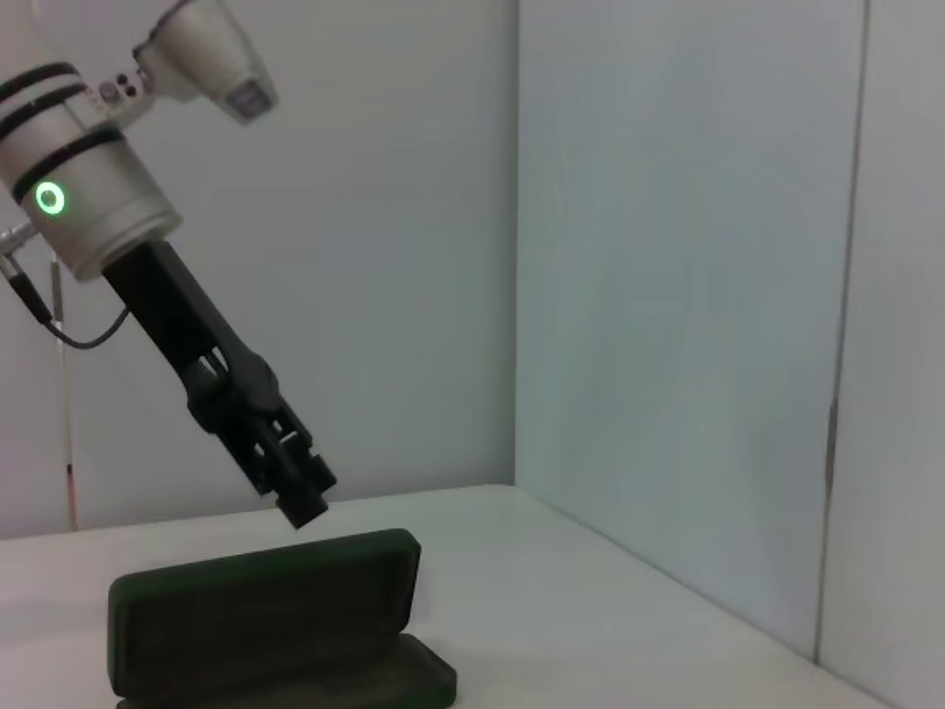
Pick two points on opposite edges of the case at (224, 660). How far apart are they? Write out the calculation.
Physical size ≈ 15.4 cm
Endpoints: (115, 690), (411, 609)
Size in the image = √((411 − 115)² + (690 − 609)²) = 307 px
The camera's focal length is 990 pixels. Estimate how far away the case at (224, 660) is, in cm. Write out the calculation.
Depth = focal length × physical size / size in the image = 990 × 15.4 / 307 = 49.7 cm
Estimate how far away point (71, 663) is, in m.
0.57
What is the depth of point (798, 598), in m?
0.59
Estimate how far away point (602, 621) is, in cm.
64.0
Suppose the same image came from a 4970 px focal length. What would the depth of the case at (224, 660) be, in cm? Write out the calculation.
Depth = focal length × physical size / size in the image = 4970 × 15.4 / 307 = 249.3 cm
